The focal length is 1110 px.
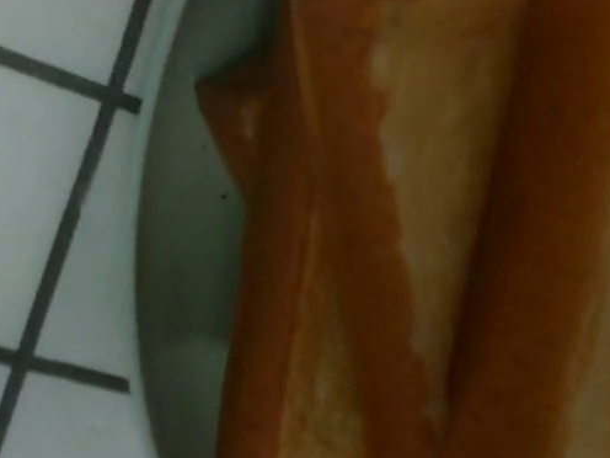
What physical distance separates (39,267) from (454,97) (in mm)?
65

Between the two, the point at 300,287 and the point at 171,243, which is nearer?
the point at 300,287

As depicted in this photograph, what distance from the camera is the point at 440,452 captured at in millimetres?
125

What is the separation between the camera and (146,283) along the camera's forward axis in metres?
0.149

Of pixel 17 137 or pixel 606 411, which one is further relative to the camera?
pixel 17 137

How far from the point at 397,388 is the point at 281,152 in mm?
32

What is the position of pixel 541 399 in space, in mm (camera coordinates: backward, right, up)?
(-113, 23, -17)

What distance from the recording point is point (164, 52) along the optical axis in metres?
0.141

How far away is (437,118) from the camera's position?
120 millimetres

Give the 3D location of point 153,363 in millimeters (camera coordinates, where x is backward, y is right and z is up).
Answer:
(-150, -21, -18)

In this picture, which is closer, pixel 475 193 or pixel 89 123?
pixel 475 193

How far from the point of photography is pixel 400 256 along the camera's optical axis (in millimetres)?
122

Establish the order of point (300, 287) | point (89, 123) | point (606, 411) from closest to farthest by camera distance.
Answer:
point (606, 411)
point (300, 287)
point (89, 123)

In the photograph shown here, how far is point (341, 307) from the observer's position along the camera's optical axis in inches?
5.28

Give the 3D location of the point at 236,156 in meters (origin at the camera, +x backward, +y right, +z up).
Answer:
(-0.151, -0.009, 0.010)

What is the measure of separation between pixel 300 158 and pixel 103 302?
0.043 meters

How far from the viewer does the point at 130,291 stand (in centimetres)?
14.5

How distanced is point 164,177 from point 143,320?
20 millimetres

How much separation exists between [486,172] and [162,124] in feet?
0.157

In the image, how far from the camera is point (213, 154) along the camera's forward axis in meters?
0.158

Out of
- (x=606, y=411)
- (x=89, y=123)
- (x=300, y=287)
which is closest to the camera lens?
(x=606, y=411)

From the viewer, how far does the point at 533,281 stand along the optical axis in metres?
0.116
